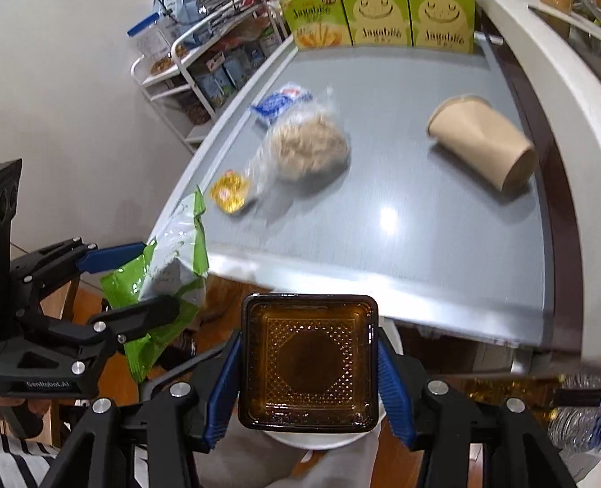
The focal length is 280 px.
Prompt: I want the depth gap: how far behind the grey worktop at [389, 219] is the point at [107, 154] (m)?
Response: ~0.364 metres

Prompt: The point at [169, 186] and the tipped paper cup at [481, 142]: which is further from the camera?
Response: the point at [169, 186]

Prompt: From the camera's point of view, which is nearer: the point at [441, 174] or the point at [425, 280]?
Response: the point at [425, 280]

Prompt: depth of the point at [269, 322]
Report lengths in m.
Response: ~0.106 metres

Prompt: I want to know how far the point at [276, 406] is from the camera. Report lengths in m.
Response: ~0.092 metres

